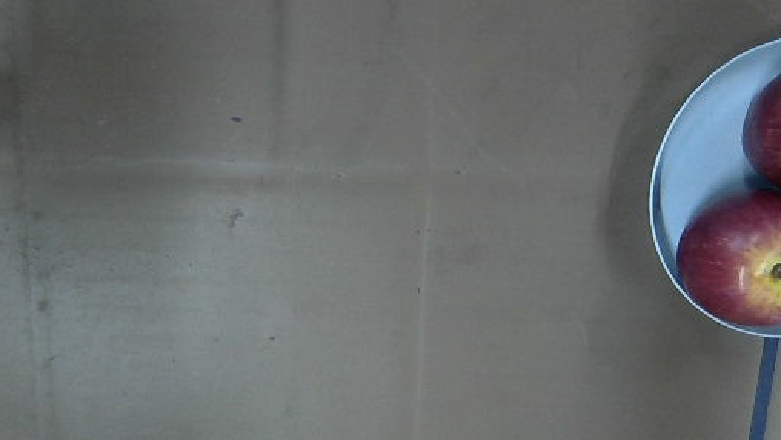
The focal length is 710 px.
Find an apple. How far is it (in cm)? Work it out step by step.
Position in the image: (758, 251)
Opposite edges: (756, 191), (756, 325)
Apparent size = 325 - 191 = 134 px
Actual size ≈ 7.6 cm
Depth = focal length * actual size / apparent size = 710 * 7.6 / 134 = 40.3 cm
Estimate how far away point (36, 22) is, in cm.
42.8
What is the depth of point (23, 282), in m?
0.46
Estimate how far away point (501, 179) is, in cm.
44.9
